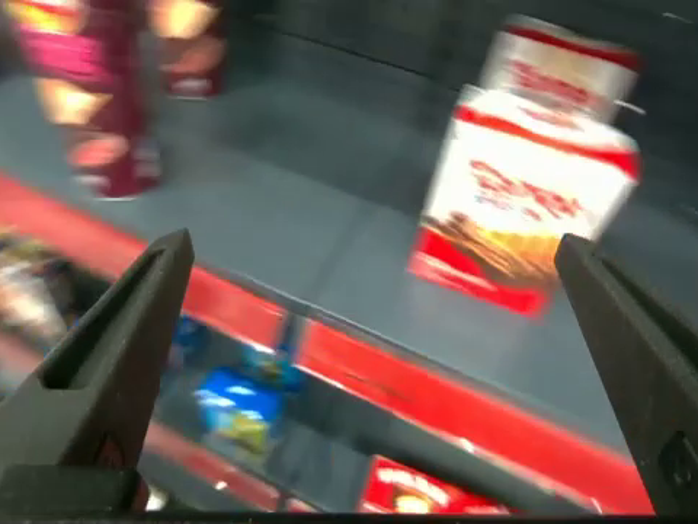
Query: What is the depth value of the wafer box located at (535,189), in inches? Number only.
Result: 11.3
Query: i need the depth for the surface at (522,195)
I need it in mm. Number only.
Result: 294
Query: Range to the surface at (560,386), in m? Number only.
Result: 0.325
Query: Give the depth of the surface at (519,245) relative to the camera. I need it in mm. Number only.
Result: 319
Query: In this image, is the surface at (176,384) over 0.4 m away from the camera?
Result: Yes
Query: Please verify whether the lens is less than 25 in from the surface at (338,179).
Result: Yes
